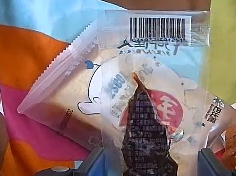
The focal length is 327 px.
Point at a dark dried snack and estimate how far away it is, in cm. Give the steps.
Position in the image: (149, 149)
Endpoints: (125, 165), (176, 162)
Size in the image = sqrt((176 - 125)^2 + (165 - 162)^2) = 51 px
True size ≈ 2.2 cm
Distance from the camera = focal length * true size / size in the image = 327 * 2.2 / 51 = 14.1 cm
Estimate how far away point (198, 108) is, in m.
0.143
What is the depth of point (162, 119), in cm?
14.1
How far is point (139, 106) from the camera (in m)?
0.141
